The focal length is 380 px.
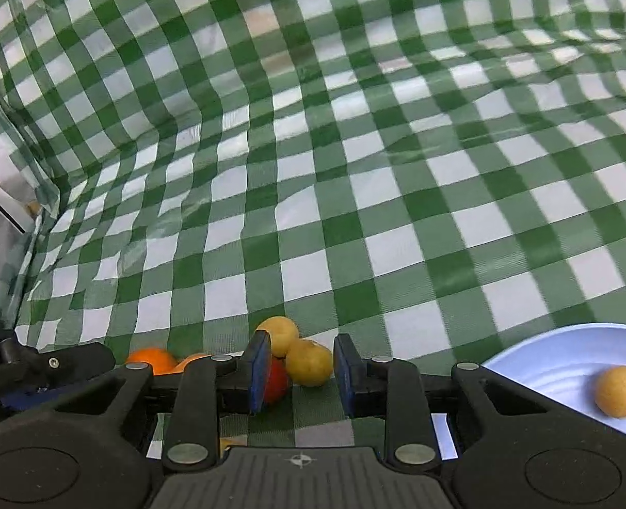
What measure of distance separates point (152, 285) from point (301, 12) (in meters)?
0.316

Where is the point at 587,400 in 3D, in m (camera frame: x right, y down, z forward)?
(0.140, 0.075, 0.150)

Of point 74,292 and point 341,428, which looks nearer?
point 341,428

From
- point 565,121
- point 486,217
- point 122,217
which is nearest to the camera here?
point 486,217

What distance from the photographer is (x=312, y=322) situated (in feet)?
0.777

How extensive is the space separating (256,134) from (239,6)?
15.0 cm

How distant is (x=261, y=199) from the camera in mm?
313

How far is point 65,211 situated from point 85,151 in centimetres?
8.3

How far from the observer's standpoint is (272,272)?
268mm

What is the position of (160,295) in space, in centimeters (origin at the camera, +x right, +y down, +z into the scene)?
(-11.9, 3.2, 28.5)

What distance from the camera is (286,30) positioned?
0.370 m

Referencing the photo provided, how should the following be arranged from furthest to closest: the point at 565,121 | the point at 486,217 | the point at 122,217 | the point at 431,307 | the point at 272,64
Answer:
the point at 272,64
the point at 122,217
the point at 565,121
the point at 486,217
the point at 431,307

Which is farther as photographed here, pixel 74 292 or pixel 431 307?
pixel 74 292

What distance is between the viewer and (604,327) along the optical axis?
0.493 feet

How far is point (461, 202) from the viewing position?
0.251 m

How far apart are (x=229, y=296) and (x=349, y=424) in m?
0.126

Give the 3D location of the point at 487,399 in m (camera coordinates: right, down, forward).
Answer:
(0.038, 0.031, 0.073)

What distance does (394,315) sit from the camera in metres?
0.221

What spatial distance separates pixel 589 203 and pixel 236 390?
255 millimetres

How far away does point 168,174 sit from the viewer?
0.385 metres

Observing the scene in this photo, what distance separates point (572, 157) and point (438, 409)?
0.254m

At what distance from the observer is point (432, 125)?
304mm

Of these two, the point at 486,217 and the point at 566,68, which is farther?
the point at 566,68
